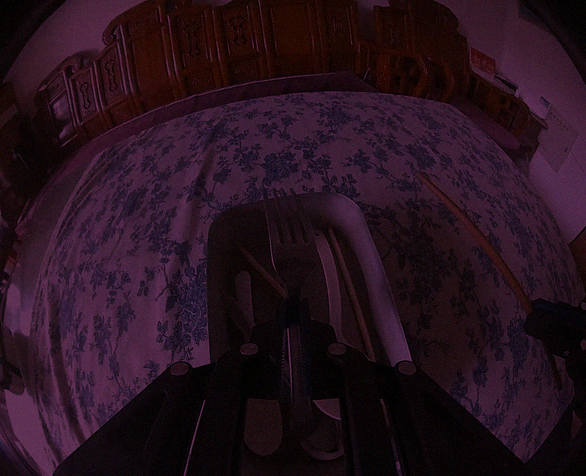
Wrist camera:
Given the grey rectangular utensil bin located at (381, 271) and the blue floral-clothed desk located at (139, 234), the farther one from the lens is the blue floral-clothed desk.
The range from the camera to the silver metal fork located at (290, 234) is 5.6 inches.
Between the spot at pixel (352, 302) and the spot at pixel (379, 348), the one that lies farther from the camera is the spot at pixel (352, 302).
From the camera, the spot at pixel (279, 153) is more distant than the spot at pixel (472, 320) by 5.4 inches.
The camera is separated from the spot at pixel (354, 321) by 7.1 inches.
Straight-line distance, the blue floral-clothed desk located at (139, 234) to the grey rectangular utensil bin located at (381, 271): 11.0 inches.
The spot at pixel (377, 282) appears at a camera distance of 6.2 inches.
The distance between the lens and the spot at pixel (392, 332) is 5.4 inches.
